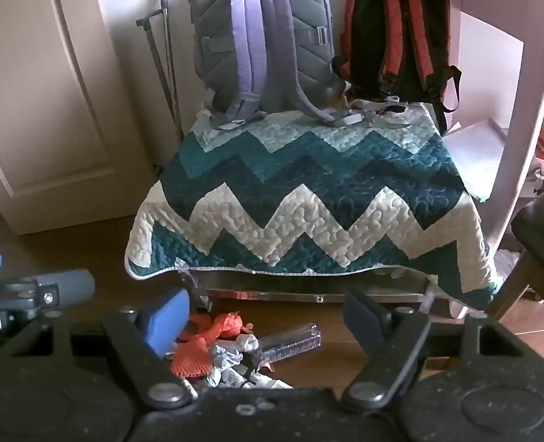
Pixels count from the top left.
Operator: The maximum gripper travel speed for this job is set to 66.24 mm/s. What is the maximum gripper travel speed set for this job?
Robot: The maximum gripper travel speed is set to 66.24 mm/s.
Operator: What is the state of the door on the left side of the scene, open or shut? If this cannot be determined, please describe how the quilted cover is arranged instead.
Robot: Cover draped over furniture
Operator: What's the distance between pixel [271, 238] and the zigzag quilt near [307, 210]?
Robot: 8.9 cm
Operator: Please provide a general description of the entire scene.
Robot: The photo shows an indoor space with a brown floor and a pale door on the left. A patterned quilted cover is draped over a piece of furniture, with bags resting on top of it. Several small items, including something red, lie on the floor in front, and dark gripper parts are visible along the lower edge.
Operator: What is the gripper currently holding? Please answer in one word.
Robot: Nothing
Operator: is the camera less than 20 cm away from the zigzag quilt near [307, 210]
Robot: No
